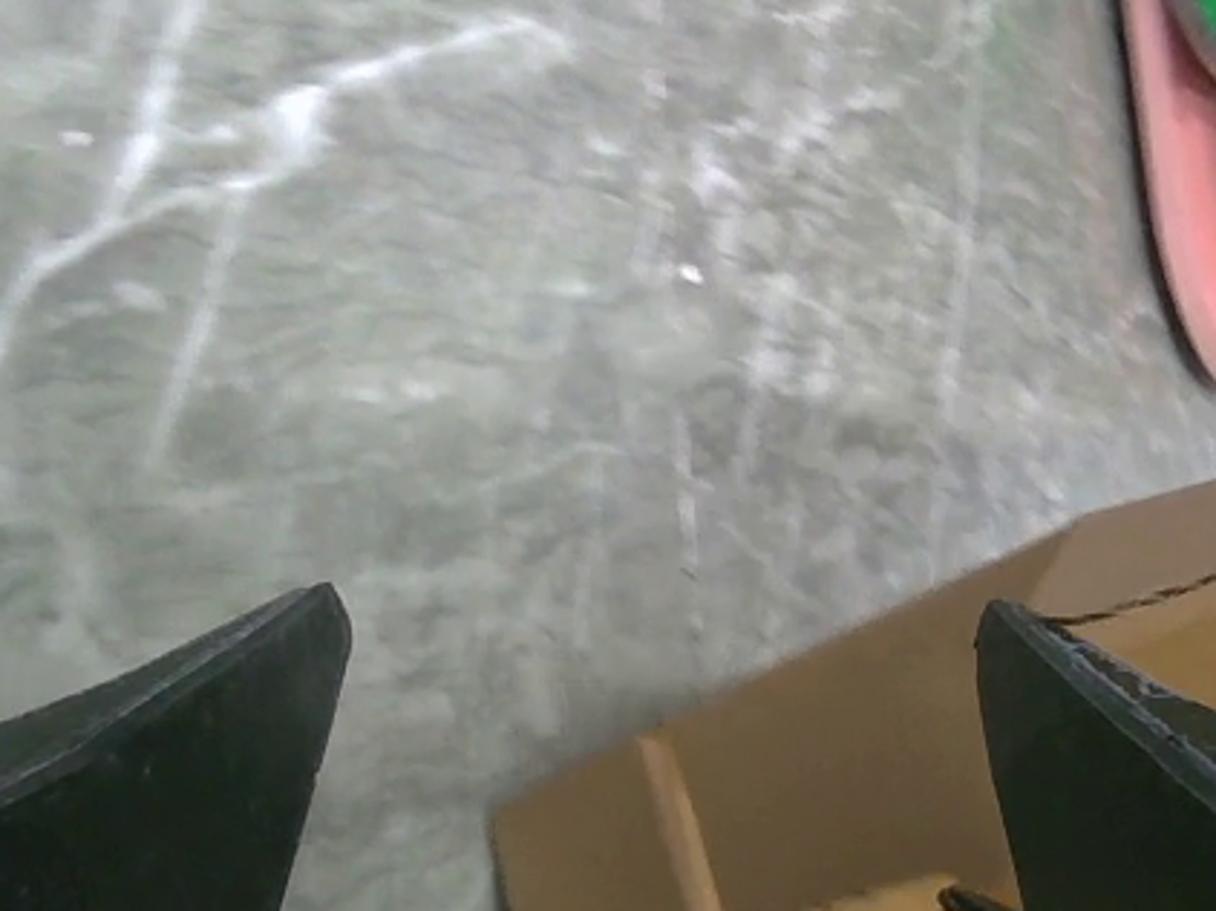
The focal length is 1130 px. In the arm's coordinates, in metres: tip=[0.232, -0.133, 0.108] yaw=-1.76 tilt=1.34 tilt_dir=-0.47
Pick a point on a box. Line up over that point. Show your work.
Box: pixel (770, 794)
Spot straight below the gripper: (275, 683)
Gap right in the image ~ 0.056 m
Gap up in the image ~ -0.019 m
Image right, in the arm's axes = (cos(yaw), sin(yaw)) = (cos(-1.76), sin(-1.76)) = (-0.188, -0.982)
Image up, in the arm's axes = (-sin(yaw), cos(yaw)) = (0.982, -0.188)
Move = gap right * image right + gap up * image up = 0.056 * (-0.188, -0.982) + (-0.019) * (0.982, -0.188) = (-0.029, -0.051) m
Goal = tip + move = (0.232, -0.133) + (-0.029, -0.051) = (0.203, -0.184) m
Distance to move = sqrt((-0.029)**2 + (-0.051)**2) = 0.059 m
Lined up already (within 0.02 m)? 0.059 >= 0.02, so no
